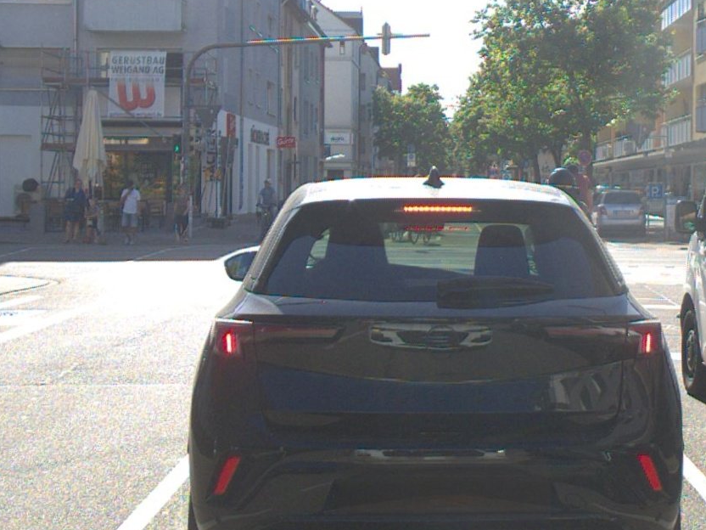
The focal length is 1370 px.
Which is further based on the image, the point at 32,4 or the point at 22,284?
the point at 32,4

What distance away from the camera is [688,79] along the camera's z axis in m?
62.4

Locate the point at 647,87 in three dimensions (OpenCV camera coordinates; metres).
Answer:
(12.15, -6.95, 55.64)

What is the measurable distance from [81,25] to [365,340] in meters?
44.5

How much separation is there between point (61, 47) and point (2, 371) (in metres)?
37.1

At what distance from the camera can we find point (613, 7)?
52296 mm

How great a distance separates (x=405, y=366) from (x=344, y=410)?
33 centimetres

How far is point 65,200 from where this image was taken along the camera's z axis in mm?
45061

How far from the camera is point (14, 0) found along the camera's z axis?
4761cm

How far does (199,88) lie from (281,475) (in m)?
42.7

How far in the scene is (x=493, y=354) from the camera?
447cm

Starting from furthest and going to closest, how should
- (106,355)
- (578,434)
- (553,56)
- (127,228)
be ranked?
(553,56) > (127,228) > (106,355) > (578,434)

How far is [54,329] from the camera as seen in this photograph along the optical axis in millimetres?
15277

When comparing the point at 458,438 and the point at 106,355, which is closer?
the point at 458,438

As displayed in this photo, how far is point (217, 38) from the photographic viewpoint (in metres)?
47.0

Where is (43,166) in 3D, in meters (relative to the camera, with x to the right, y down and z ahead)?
(-10.49, -3.23, 47.64)

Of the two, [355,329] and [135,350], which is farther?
[135,350]

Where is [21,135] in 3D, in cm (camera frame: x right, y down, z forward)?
(-1124, -423, 4763)

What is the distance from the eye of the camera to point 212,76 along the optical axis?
47.0 metres

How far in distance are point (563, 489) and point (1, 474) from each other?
13.1 feet

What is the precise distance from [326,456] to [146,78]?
4130cm

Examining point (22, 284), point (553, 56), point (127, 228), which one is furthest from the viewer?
point (553, 56)

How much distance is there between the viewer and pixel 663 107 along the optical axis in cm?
6704
